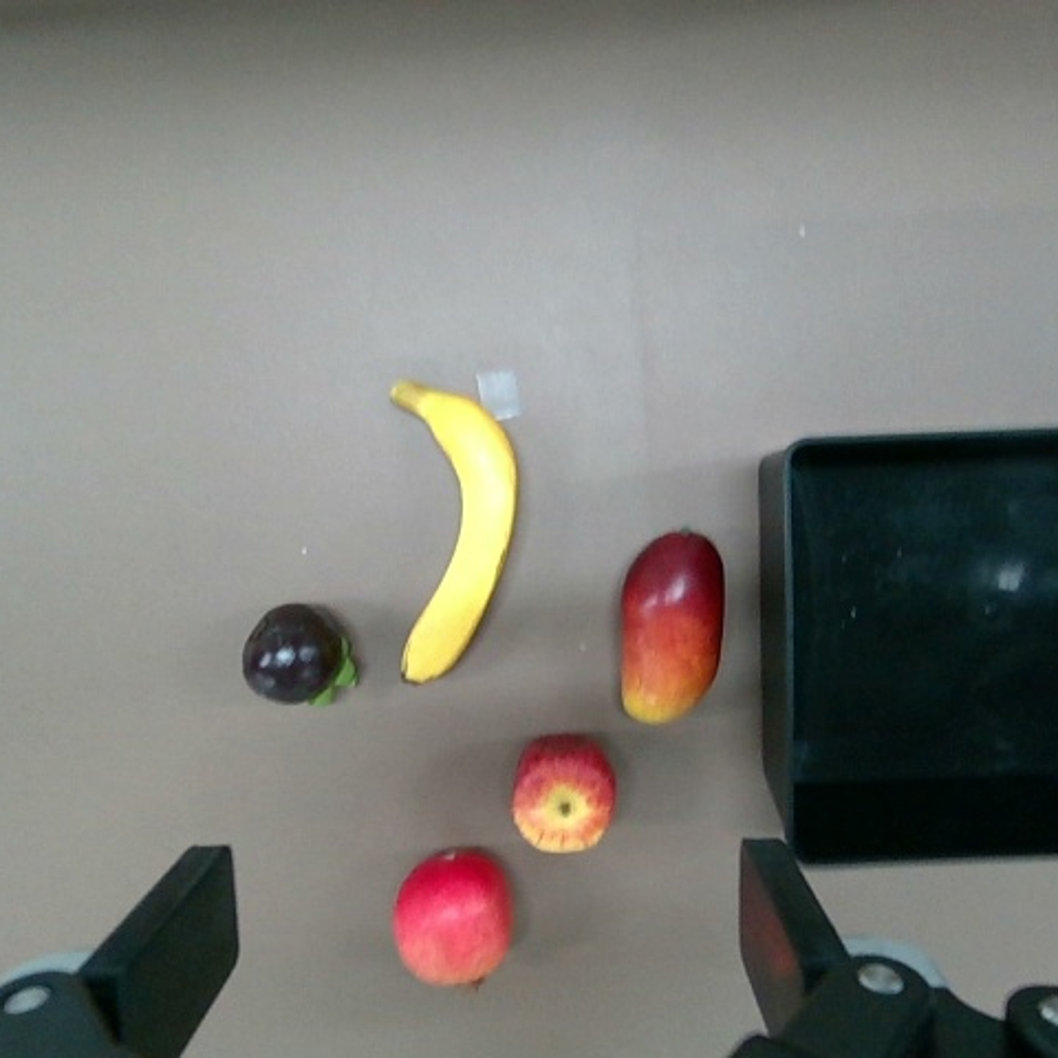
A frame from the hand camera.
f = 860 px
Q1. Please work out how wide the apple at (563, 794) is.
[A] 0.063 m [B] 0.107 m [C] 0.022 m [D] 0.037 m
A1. [A] 0.063 m

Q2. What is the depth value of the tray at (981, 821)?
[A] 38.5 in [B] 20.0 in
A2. [B] 20.0 in

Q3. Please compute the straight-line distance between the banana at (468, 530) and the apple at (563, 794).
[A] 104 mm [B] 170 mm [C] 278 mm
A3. [B] 170 mm

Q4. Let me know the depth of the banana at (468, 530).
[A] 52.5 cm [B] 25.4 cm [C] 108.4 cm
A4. [A] 52.5 cm

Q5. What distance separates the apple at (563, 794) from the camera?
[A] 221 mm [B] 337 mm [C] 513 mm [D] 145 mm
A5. [C] 513 mm

